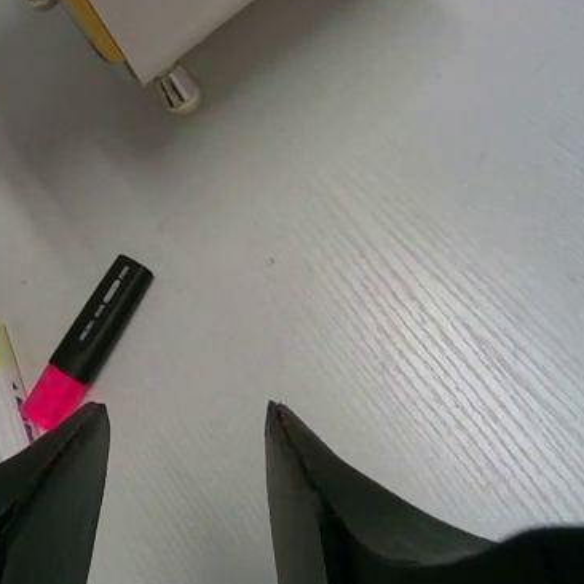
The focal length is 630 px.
As far as I can tell, the pink-ended highlighter at column 86, row 347 is 34.2cm from the camera.
Relative to my fingers, the pink-ended highlighter at column 86, row 347 is on my left.
